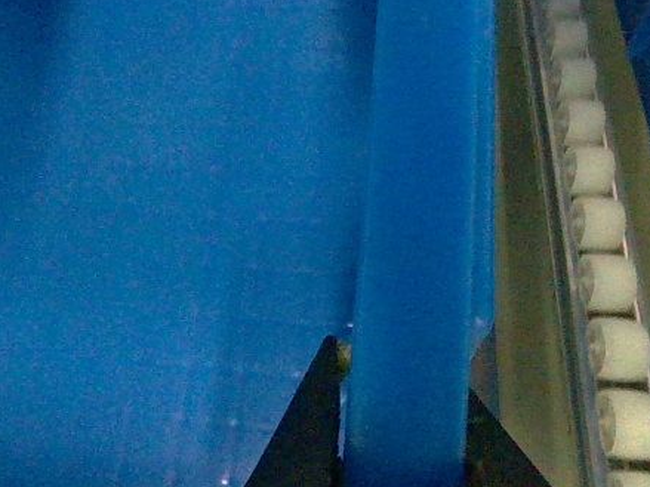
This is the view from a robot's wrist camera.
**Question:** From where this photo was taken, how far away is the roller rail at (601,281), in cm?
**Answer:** Somewhere near 31 cm.

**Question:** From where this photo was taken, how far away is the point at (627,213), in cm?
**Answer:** Somewhere near 34 cm.

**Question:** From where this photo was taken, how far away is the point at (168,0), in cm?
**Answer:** Somewhere near 29 cm.

